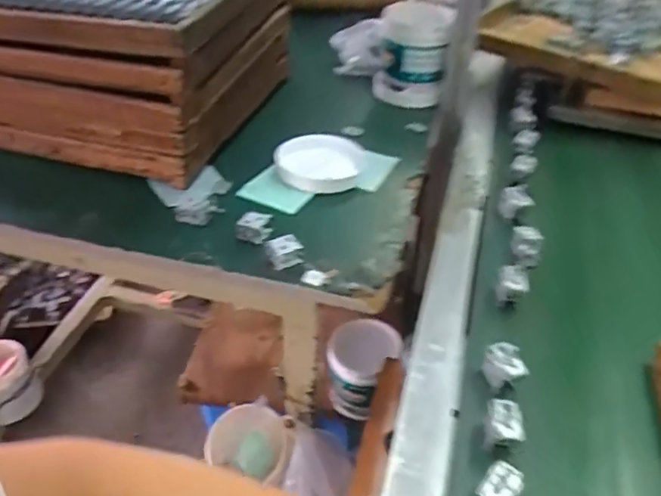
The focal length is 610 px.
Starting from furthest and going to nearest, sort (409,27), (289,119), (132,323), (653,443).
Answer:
(132,323), (289,119), (409,27), (653,443)

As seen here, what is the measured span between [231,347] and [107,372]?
0.484 metres

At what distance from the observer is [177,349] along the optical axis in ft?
4.768

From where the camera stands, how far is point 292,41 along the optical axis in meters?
0.938

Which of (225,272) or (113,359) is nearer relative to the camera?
(225,272)

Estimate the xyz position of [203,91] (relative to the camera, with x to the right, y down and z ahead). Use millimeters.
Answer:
(-152, -187, 726)

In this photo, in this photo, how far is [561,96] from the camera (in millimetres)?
915

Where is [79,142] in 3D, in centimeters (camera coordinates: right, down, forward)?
(-32.3, -13.5, 77.9)

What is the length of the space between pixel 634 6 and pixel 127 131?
0.819 meters

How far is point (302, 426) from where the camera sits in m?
0.836

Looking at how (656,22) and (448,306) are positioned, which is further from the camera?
(656,22)

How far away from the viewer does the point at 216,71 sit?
2.405 ft

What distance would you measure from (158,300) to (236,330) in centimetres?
31.8

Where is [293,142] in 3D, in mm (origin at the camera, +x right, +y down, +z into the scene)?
(-51, -144, 827)

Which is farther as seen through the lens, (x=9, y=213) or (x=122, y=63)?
(x=9, y=213)

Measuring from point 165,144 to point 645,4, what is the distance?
0.801 metres

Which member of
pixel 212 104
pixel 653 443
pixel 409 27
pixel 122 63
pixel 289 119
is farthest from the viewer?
pixel 289 119

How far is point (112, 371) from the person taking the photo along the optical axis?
1515mm

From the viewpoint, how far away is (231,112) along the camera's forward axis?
0.821 metres

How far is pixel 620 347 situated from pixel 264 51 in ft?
1.933

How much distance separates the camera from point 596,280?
27.52 inches

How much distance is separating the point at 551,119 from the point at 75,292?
118.1 centimetres

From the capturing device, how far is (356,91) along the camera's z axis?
3.294 feet
